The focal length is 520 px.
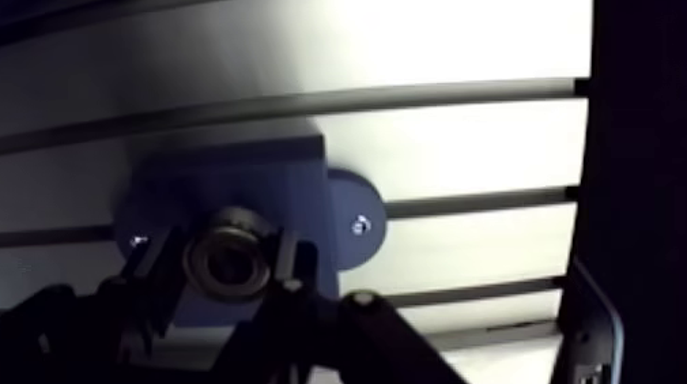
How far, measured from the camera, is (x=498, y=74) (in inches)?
7.74

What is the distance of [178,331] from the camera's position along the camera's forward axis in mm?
246

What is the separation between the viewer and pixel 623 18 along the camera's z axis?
1.043 meters

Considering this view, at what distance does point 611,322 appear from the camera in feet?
0.827

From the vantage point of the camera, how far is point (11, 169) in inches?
8.15

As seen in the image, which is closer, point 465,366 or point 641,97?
point 465,366

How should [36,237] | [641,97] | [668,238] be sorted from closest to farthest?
[36,237]
[641,97]
[668,238]

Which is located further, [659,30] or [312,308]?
[659,30]

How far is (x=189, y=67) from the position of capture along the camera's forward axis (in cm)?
19.2

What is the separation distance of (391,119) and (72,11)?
13.9 centimetres

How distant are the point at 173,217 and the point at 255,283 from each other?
0.147 feet

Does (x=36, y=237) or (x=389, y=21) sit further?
(x=36, y=237)

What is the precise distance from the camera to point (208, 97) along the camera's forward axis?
0.197 meters

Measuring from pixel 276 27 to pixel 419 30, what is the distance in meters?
0.053

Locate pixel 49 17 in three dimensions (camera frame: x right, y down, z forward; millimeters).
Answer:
(-122, -73, 183)

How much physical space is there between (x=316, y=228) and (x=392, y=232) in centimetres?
4.5

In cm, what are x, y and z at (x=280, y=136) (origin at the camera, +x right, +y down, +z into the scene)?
(-2.5, -2.2, 20.6)

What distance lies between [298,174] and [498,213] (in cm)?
9.5

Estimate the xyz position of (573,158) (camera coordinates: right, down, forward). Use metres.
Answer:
(0.101, -0.015, 0.214)

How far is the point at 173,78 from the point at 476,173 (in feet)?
0.426

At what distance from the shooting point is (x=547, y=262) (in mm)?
238

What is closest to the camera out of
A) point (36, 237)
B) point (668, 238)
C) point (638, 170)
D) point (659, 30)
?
point (36, 237)

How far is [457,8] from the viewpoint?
185mm
